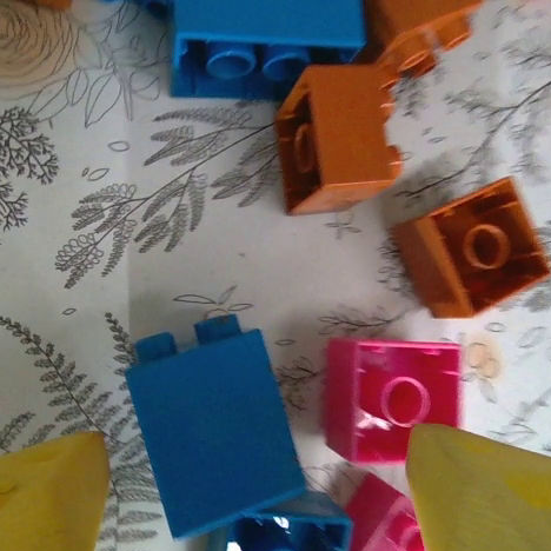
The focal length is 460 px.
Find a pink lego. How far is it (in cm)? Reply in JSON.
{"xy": [395, 402], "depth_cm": 12.5}
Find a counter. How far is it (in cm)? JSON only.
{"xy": [11, 296], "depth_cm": 12.3}
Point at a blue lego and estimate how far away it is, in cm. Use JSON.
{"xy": [212, 430], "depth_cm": 10.1}
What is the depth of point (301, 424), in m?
0.137
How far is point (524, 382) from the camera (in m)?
0.154
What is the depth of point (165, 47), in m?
0.137
